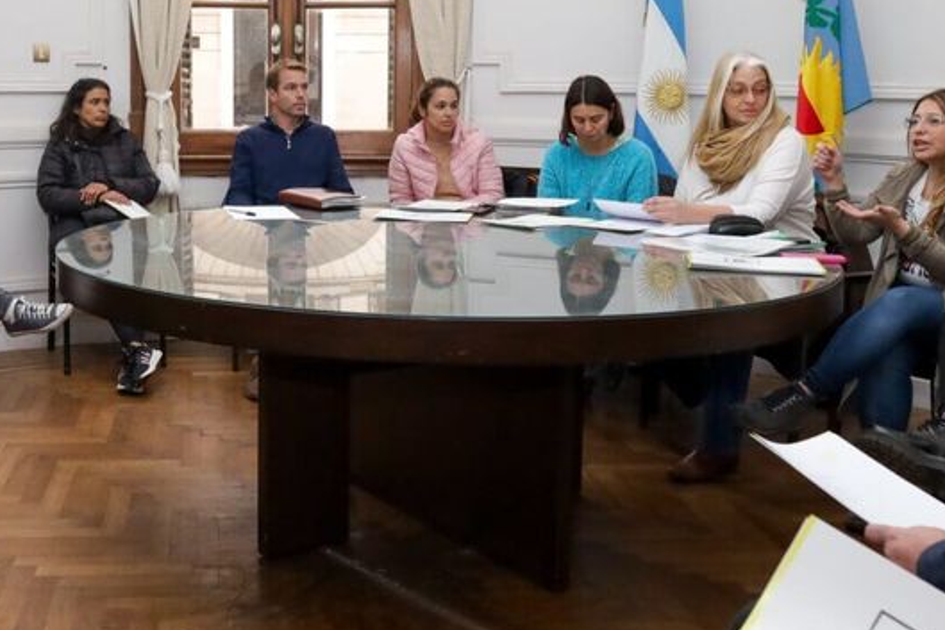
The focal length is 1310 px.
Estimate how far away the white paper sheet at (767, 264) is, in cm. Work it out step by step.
Opposite edges: (687, 262), (829, 266)
Physical span ≈ 30.4 cm
Apparent span = √((829 − 687)² + (266 − 262)²) = 142 px
Depth = focal length × physical span / apparent span = 1310 × 30.4 / 142 = 280.5 cm
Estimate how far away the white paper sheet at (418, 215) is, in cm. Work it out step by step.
Opposite edges: (376, 213), (472, 218)
Physical span ≈ 27.8 cm
Apparent span = √((472 − 376)² + (218 − 213)²) = 96 px
Depth = focal length × physical span / apparent span = 1310 × 27.8 / 96 = 379.4 cm
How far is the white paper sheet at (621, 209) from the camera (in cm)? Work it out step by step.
Opposite edges: (593, 200), (655, 222)
Physical span ≈ 19.4 cm
Apparent span = √((655 − 593)² + (222 − 200)²) = 66 px
Depth = focal length × physical span / apparent span = 1310 × 19.4 / 66 = 385.1 cm
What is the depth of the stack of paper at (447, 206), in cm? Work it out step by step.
Opposite edges: (401, 204), (483, 206)
Physical span ≈ 25.3 cm
Apparent span = √((483 − 401)² + (206 − 204)²) = 82 px
Depth = focal length × physical span / apparent span = 1310 × 25.3 / 82 = 404.2 cm
